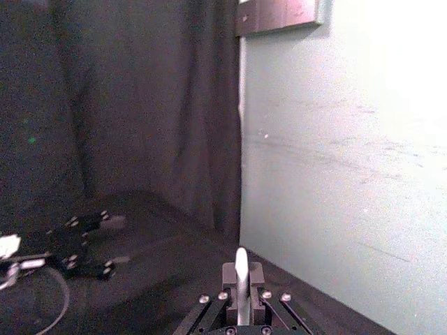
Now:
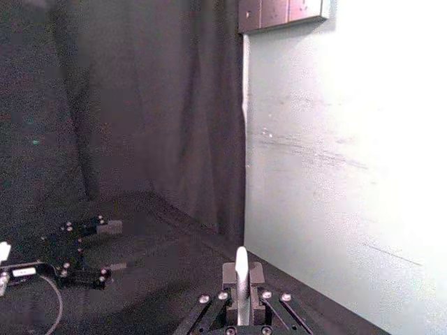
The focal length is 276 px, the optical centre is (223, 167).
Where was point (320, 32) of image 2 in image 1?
[315, 37]
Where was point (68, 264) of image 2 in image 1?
[74, 257]
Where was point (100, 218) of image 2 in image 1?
[104, 214]
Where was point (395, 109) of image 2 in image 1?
[386, 112]
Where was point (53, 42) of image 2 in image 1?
[54, 42]
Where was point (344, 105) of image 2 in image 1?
[338, 107]
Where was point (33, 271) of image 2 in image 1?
[42, 263]
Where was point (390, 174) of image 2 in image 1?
[381, 174]
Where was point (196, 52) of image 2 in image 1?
[195, 53]
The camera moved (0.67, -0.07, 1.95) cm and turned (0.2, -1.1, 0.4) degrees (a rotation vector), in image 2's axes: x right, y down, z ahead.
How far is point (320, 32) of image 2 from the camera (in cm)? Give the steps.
Same point in image 1: (315, 37)
Lens distortion: small
Corrected for the turn = (315, 37) rotated by (-0.2, 1.1, -0.4) degrees = (320, 37)
Shift in y = 37 − 32 = 5 px, too small to triangulate
Depth ≈ 66.0 cm
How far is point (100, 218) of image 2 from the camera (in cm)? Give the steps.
Same point in image 1: (104, 214)
Lens distortion: small
Corrected for the turn = (104, 214) rotated by (-0.2, 1.1, -0.4) degrees = (110, 215)
Shift in x = 110 − 100 = 10 px
Pixels from centre = 110 − 223 = -113 px
Depth = (focal length × move right − pixels from centre × move ahead) ÷ shift = (276 × 0.67 − (-113) × 1.95) ÷ 10 = (184.92 − (-220.35)) ÷ 10 = 405.27 ÷ 10 = 40.5 cm
